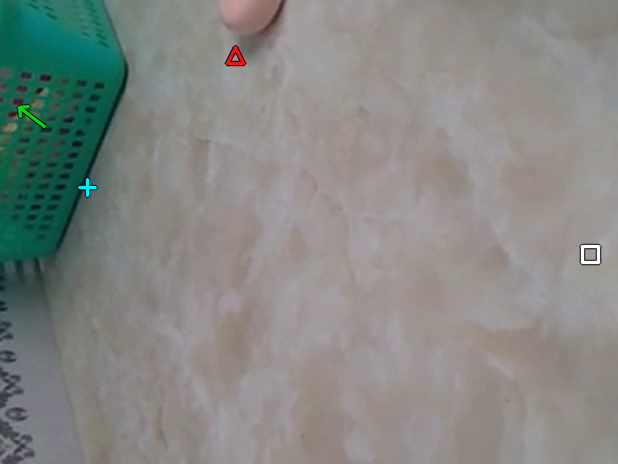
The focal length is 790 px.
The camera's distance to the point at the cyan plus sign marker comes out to 0.654m.
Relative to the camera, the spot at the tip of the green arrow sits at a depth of 0.574m.
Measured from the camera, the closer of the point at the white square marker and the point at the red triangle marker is the point at the white square marker.
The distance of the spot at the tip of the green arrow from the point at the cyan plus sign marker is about 0.098m.
